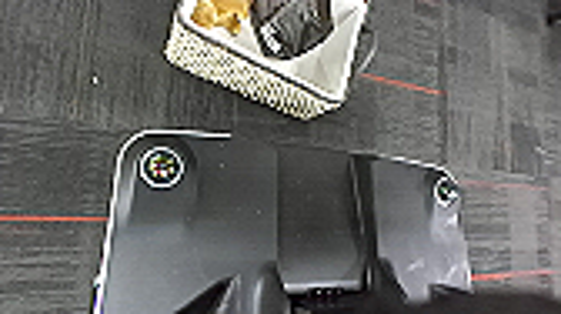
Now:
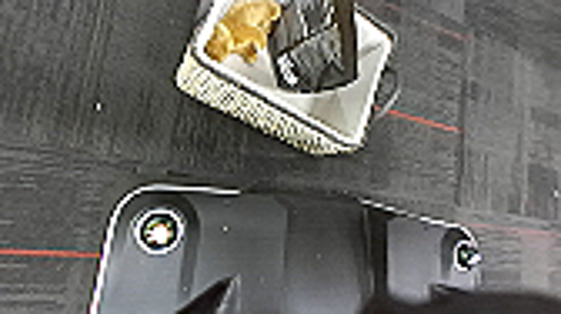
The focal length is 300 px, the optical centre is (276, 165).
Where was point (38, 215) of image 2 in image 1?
[47, 183]
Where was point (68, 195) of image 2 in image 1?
[74, 164]
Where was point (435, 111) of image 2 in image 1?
[416, 75]
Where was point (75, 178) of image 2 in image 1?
[79, 148]
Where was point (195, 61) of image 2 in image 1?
[182, 27]
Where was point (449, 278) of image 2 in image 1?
[432, 215]
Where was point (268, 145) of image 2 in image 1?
[258, 112]
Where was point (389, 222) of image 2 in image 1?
[372, 163]
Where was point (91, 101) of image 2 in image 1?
[88, 77]
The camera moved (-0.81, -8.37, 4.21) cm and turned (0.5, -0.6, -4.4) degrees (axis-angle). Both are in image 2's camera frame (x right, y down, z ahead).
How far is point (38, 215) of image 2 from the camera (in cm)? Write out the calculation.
Same point in image 1: (47, 183)
Lens distortion: small
Corrected for the turn = (47, 183) rotated by (-0.5, 0.6, 4.4) degrees = (51, 168)
Disparity in y = 168 − 215 = -47 px
Pixels from centre = 168 − 165 = 3 px
Depth = (focal length × move down − pixels from centre × move ahead) ÷ disparity = (300 × (-8.37) − 3 × 4.21) ÷ (-47) = (-2511 − 12.63) ÷ (-47) = -2523.63 ÷ (-47) = 53.7 cm
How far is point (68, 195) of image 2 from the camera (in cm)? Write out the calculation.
Same point in image 1: (74, 164)
Lens distortion: small
Corrected for the turn = (74, 164) rotated by (-0.5, 0.6, 4.4) degrees = (79, 151)
Disparity in y = 151 − 195 = -44 px
Pixels from centre = 151 − 165 = -14 px
Depth = (focal length × move down − pixels from centre × move ahead) ÷ disparity = (300 × (-8.37) − (-14) × 4.21) ÷ (-44) = (-2511 − (-58.94)) ÷ (-44) = -2452.06 ÷ (-44) = 55.7 cm
